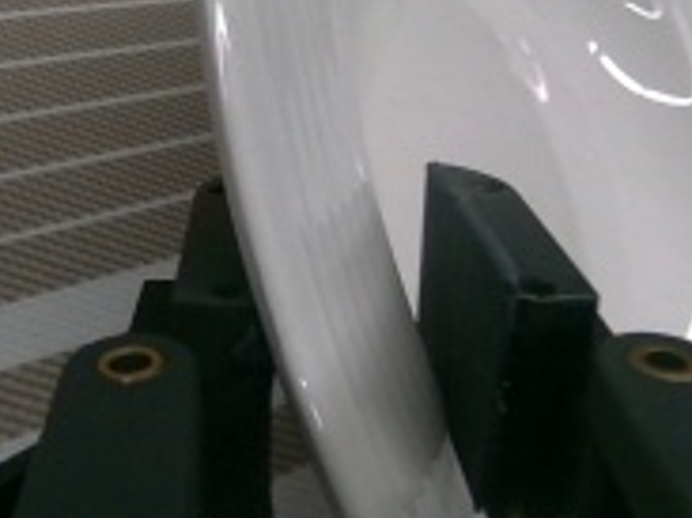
- How far is it from the spot at (395,190) over to the spot at (584,179), in inches? Number only.
= 2.4
- In this picture, how far from the camera is the spot at (489,432), in inches? Number only.
= 3.2
- how much further is the spot at (584,179) than the spot at (338,209) from the cam
Report lengths in inches. Number only.
= 4.5
